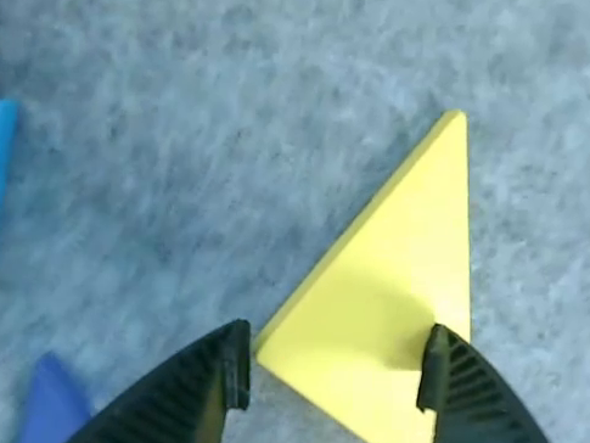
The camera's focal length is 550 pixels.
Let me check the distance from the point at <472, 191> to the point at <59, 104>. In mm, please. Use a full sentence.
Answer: The real-world distance between the point at <472, 191> and the point at <59, 104> is approximately 90 millimeters.
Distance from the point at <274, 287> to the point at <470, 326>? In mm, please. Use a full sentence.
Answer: The point at <470, 326> and the point at <274, 287> sit about 45 millimeters from each other.
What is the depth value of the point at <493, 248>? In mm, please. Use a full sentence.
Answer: Relative to the camera, the point at <493, 248> sits at a depth of 127 millimeters.
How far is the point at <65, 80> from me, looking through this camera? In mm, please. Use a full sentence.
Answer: The point at <65, 80> appears at a camera distance of 112 millimeters.
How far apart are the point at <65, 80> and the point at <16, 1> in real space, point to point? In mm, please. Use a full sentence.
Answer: The point at <16, 1> lies at a distance from the point at <65, 80> of about 17 millimeters.
